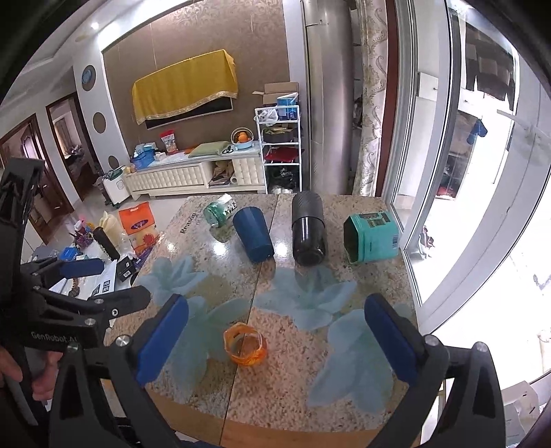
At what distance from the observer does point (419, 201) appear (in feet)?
3.185

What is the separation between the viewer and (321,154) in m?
1.519

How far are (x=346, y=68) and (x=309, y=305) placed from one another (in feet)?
4.884

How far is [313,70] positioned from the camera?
1112mm

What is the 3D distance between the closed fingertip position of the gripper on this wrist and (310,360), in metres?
0.241

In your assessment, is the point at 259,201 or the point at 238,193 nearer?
the point at 259,201

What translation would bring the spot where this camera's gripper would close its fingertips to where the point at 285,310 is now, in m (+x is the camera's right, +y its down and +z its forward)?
(0.013, 0.101, 0.240)

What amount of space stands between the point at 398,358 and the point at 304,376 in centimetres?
27.0

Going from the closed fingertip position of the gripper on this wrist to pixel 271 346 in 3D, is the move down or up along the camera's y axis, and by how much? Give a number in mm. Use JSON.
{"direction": "down", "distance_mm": 150}

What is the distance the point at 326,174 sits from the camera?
5.292 ft

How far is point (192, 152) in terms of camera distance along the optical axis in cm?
176.8

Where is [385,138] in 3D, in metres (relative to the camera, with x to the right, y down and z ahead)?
(0.781, -0.698, 1.272)

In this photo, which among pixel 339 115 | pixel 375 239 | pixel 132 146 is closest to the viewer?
pixel 375 239

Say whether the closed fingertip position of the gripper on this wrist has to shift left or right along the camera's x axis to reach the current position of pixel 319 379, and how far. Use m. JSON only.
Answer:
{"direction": "right", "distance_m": 0.064}

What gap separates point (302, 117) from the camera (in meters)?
1.440

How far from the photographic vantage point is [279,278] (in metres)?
0.420

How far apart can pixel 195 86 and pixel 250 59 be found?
1.817ft

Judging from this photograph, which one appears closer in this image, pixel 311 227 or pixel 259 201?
pixel 311 227

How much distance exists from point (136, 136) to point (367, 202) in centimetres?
259.7

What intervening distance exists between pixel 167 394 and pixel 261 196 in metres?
0.566

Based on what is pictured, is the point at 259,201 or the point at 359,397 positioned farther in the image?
the point at 259,201

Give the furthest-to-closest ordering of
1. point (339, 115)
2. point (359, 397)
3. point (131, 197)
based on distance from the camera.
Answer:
point (131, 197) > point (339, 115) > point (359, 397)

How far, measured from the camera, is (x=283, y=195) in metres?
0.627

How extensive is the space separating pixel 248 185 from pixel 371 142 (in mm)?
1143

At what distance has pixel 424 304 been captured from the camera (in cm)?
85.0

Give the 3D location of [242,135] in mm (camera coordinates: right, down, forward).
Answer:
(-303, -850, 1663)

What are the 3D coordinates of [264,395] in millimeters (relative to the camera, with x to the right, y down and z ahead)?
(-21, 250, 259)
